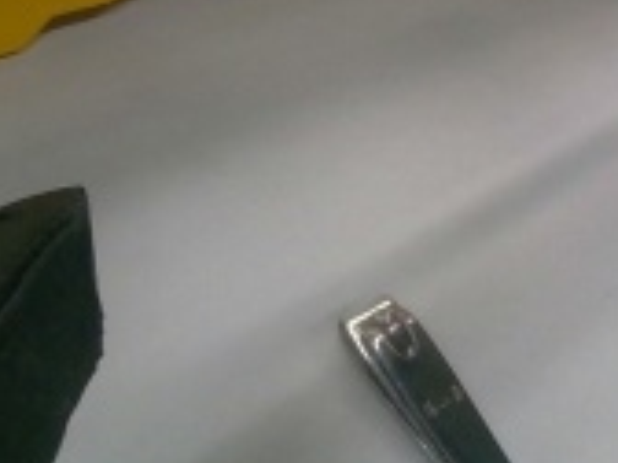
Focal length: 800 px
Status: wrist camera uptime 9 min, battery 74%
Q1. Checking: how far is pixel <487, 306> from my camera right now? No need to be exact.
A1. 17 centimeters

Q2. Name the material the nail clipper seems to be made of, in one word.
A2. Metal

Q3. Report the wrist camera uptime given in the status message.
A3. 9 minutes

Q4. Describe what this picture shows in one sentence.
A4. A shiny nail clipper lies on a pale surface, with a dark object at the left edge and a bit of something yellow in the top left corner.

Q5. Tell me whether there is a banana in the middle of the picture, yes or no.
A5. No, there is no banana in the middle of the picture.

Q6. Pixel <402, 310> vs pixel <450, 163>, which is nearer the lens?
A6. pixel <402, 310>

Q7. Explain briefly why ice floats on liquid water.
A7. Ice floats because it is less dense than liquid water.

Q8. If you measured from the camera, how much farther would pixel <174, 273> be than pixel <5, 251>? No need to be exact.
A8. 9 centimeters

